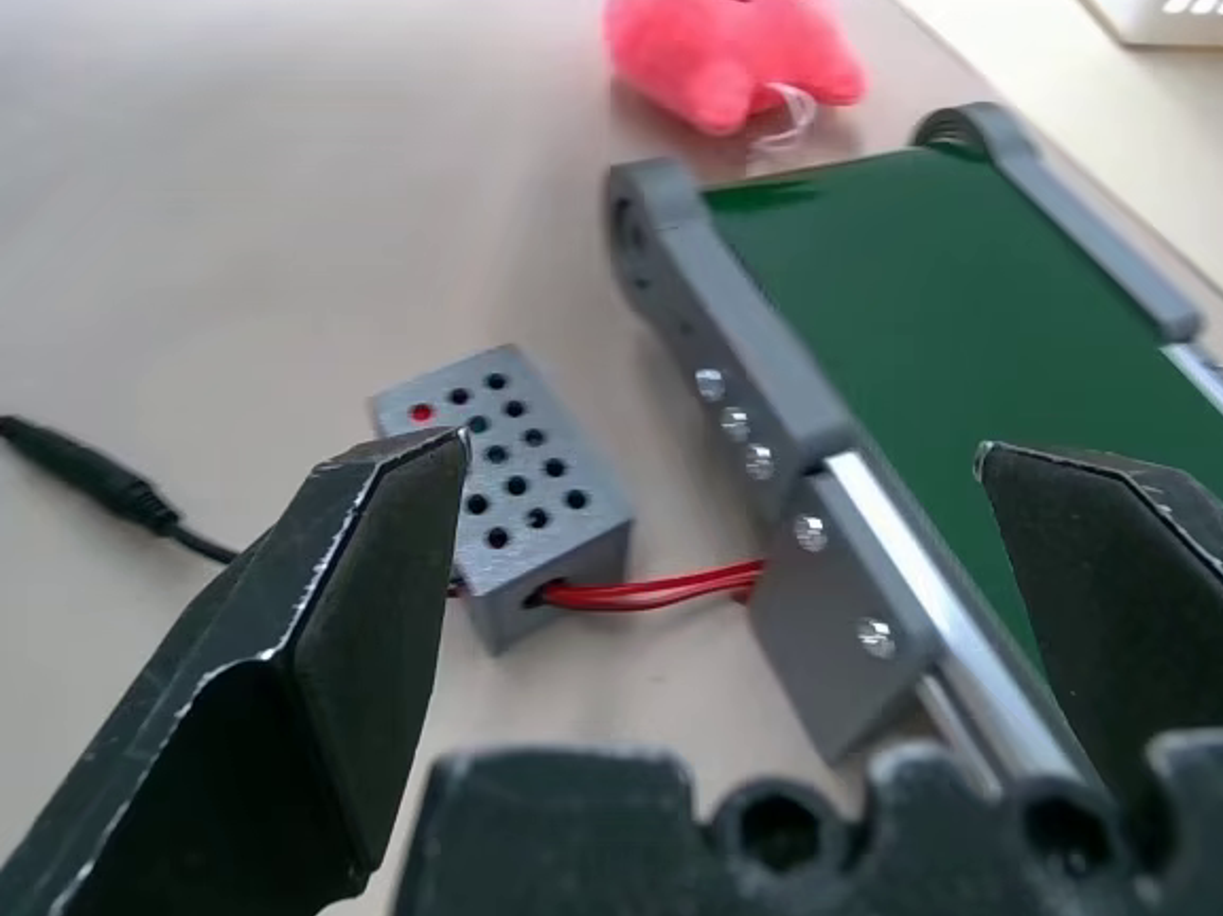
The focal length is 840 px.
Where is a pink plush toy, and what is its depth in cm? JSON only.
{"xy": [704, 32], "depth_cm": 29.4}
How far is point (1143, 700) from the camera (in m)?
0.072
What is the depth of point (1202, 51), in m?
0.427
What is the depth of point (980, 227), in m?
0.220
